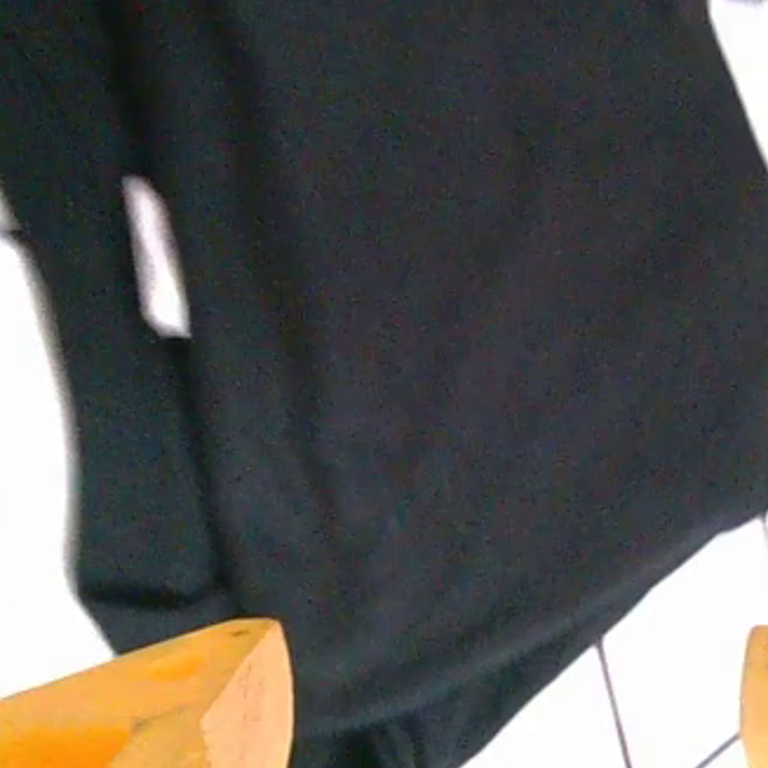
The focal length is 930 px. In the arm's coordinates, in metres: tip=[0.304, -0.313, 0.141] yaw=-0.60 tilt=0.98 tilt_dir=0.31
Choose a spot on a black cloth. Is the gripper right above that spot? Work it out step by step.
Black cloth: pixel (501, 358)
Where the gripper would land: (79, 617)
Offset right in the image ≈ 0.110 m
Offset up in the image ≈ 0.070 m
Image right, in the arm's axes = (cos(yaw), sin(yaw)) = (cos(-0.60), sin(-0.60)) = (0.825, -0.565)
Image up, in the arm's axes = (-sin(yaw), cos(yaw)) = (0.565, 0.825)
Move = offset right · image right + offset up · image up = 0.110 · (0.825, -0.565) + 0.070 · (0.565, 0.825) = (0.130, -0.004) m
Target = tip + move = (0.304, -0.313) + (0.130, -0.004) = (0.434, -0.317) m
Length of the move = √(0.130² + (-0.004)²) = 0.130 m
Lined up (within 0.02 m)? 0.130 ≥ 0.02, so no
